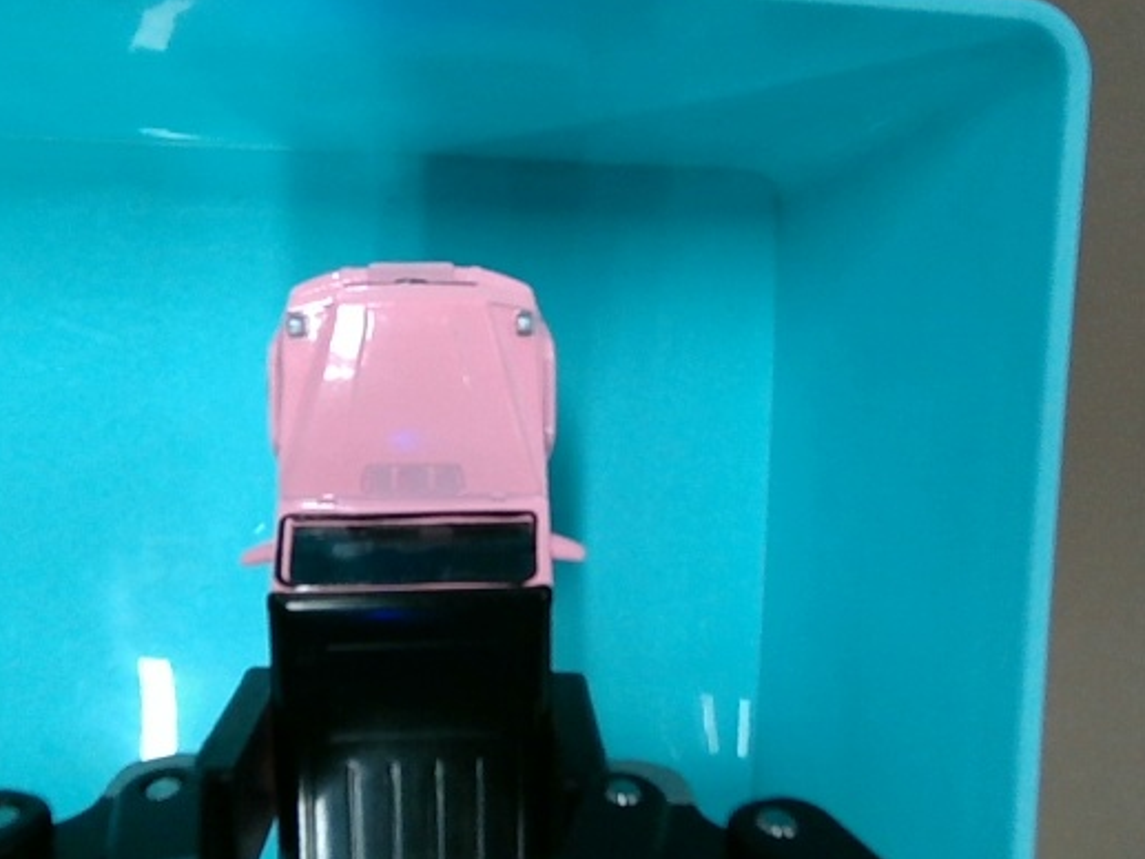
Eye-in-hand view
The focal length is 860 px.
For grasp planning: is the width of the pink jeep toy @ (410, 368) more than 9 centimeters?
Nope

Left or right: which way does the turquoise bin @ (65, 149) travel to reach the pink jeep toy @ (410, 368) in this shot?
Right

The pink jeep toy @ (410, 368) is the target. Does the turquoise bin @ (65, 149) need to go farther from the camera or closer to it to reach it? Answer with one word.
Closer

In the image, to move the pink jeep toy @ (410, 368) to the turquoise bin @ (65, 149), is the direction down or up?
Up

